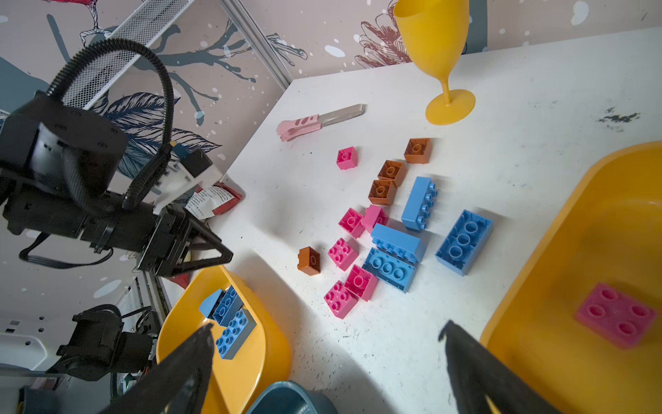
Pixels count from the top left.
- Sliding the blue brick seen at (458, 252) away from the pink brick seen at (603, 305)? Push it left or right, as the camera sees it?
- left
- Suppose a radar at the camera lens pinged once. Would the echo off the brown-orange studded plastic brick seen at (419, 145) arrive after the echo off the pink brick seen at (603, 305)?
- yes
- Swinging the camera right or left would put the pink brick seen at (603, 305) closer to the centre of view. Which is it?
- right
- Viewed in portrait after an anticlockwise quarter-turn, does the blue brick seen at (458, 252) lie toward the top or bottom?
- top
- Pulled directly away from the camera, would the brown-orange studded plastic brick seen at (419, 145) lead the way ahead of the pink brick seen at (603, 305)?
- yes
